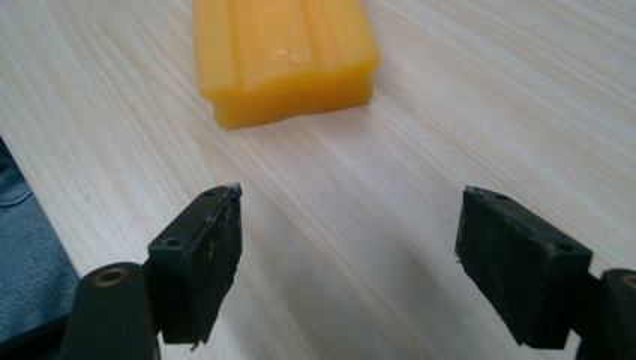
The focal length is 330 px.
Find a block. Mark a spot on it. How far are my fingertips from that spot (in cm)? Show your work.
Where the fingertips would meet: pixel (343, 198), depth ≈ 11.2 cm
Block: pixel (281, 51), depth ≈ 12.8 cm
Forward = object depth − fingertip depth = 12.8 − 11.2 = 1.6 cm
Right of the fingertips ≈ -2.3 cm
Down from the fingertips ≈ -5.7 cm
Straight-line distance = √(forward² + right² + down²) = √(1.6² + (-2.3)² + (-5.7)²) = 6.4 cm
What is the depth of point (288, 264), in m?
0.13
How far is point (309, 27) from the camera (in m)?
0.13
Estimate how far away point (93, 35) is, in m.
0.18
